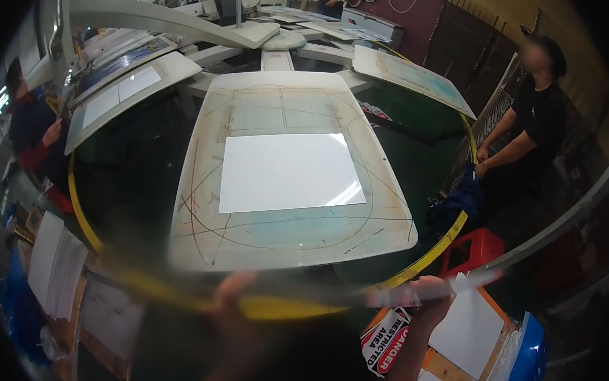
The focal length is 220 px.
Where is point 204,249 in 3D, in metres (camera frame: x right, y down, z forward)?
(-0.210, 0.124, 0.406)

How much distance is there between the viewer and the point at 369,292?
56.2 centimetres

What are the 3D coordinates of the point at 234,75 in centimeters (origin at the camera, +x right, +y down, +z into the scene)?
(-30.8, -51.1, 81.7)

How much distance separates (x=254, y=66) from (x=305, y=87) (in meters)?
0.81

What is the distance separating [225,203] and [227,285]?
242mm

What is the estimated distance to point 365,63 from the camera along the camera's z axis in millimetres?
1072

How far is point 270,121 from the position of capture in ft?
2.17

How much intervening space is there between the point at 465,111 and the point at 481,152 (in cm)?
27.2

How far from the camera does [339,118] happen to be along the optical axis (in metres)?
0.71

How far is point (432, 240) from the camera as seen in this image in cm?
99.2

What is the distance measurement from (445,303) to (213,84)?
40.77 inches

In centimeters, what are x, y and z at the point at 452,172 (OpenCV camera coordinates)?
(135.6, -16.7, 161.3)

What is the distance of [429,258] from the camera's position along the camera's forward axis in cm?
60.3

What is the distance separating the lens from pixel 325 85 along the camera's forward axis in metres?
0.84

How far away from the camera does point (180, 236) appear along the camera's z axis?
0.41 meters

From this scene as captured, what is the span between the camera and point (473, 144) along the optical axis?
3.530 feet

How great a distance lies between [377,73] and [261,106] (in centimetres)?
73.0
